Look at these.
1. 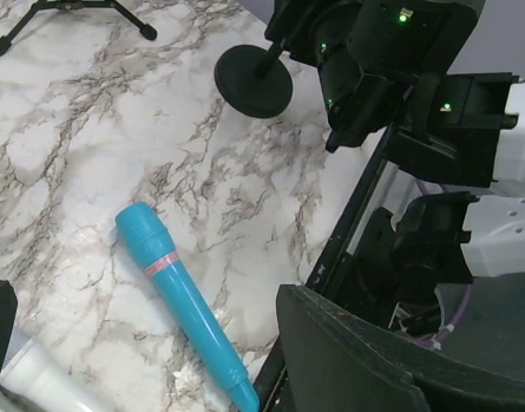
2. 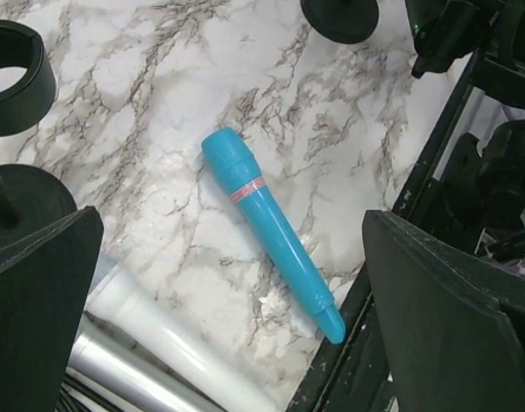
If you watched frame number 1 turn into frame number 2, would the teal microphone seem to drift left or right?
Right.
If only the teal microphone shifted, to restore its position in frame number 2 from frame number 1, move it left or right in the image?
Right.
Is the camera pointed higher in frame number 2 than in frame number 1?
No.
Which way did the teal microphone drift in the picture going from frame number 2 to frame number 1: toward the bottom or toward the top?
Toward the bottom.
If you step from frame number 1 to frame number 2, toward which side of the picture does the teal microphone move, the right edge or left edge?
Right edge.
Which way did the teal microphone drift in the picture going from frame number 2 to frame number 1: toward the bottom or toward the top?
Toward the bottom.
